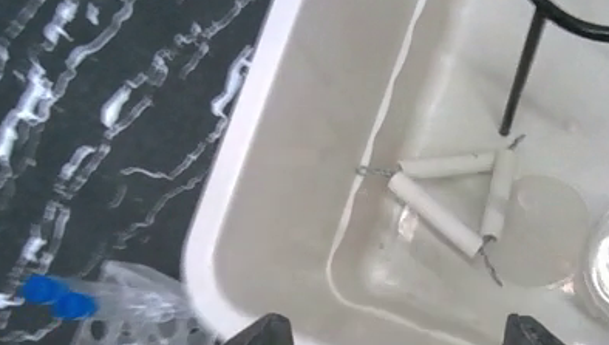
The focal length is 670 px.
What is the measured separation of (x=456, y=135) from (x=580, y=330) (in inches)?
4.89

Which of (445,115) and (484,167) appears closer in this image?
(484,167)

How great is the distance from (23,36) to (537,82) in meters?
0.33

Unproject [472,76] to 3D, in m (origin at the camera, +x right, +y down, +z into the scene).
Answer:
(0.093, -0.053, 0.369)

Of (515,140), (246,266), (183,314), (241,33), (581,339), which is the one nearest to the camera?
(246,266)

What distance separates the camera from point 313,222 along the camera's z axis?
0.31 m

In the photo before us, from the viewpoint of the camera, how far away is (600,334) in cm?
31.6

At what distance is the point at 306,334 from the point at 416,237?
0.14m

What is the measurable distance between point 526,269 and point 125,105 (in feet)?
0.87

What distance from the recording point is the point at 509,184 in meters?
0.32

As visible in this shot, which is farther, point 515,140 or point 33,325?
point 33,325

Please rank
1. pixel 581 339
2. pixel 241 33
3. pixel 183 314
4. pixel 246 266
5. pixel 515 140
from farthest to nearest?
pixel 241 33
pixel 183 314
pixel 515 140
pixel 581 339
pixel 246 266

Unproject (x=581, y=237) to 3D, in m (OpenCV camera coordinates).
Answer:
(0.143, 0.033, 0.328)

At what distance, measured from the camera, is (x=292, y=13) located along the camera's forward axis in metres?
0.25

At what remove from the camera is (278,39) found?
25.0 centimetres

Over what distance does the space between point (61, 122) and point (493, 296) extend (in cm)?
29.2

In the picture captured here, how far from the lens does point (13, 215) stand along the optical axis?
1.509 feet

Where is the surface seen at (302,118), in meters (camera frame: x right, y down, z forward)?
(0.000, -0.021, 0.273)

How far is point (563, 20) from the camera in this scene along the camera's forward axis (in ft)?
0.77

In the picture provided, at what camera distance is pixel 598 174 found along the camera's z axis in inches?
13.09

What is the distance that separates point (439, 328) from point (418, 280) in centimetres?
2.8

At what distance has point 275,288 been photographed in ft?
0.90

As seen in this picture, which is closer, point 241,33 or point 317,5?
point 317,5
